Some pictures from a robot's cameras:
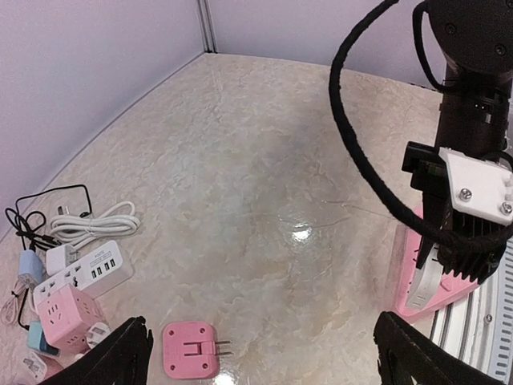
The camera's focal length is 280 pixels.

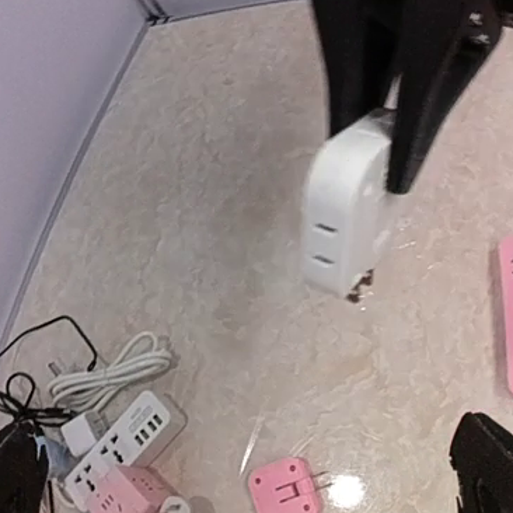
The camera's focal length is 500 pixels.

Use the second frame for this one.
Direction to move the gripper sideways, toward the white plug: right.
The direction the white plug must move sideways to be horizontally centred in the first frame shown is right.
